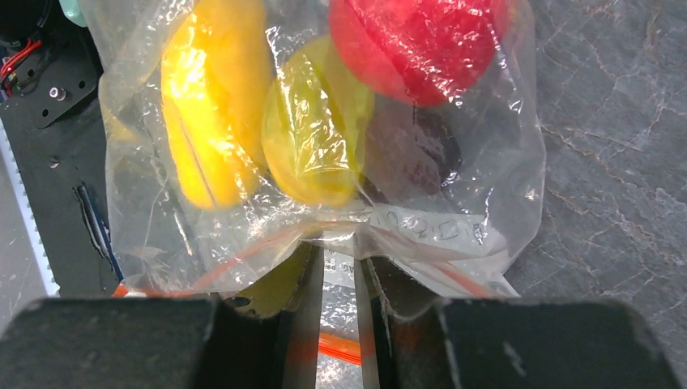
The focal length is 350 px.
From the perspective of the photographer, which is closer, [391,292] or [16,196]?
[391,292]

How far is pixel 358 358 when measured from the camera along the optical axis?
20.1 centimetres

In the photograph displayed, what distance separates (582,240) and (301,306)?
0.169 metres

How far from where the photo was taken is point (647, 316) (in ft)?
0.557

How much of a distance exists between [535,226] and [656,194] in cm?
5.8

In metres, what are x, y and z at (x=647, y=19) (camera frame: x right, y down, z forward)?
(0.160, -0.093, 0.182)

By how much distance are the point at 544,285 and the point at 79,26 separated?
0.375 metres

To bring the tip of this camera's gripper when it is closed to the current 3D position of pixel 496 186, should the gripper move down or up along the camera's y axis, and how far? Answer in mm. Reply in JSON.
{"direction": "up", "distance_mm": 22}

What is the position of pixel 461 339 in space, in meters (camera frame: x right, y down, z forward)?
(0.011, 0.013, 0.032)

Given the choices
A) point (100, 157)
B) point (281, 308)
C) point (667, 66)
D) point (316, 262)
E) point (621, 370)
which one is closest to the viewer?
point (621, 370)

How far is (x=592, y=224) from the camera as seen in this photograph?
0.180 metres

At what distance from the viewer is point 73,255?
0.855 feet

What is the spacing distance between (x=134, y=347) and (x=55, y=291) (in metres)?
0.309

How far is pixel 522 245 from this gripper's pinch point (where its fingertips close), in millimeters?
105

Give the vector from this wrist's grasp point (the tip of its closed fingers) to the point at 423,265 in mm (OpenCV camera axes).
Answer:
(45, 20, 37)

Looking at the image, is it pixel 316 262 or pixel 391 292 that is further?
pixel 316 262

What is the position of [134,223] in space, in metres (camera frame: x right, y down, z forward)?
(-0.145, 0.019, 0.244)

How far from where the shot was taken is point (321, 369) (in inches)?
8.19

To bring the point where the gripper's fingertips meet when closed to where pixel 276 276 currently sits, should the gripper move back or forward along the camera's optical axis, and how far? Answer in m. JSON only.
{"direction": "back", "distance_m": 0.058}

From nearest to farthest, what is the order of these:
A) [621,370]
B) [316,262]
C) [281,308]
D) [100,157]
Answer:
[621,370], [281,308], [316,262], [100,157]

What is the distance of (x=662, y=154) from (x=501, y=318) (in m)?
0.206

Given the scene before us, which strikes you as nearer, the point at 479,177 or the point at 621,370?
the point at 621,370

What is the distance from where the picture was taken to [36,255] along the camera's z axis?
0.887ft

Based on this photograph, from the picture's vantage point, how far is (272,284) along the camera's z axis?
86 mm

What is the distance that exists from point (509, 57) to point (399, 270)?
0.492ft

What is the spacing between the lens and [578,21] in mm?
191

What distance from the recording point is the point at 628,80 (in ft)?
0.597
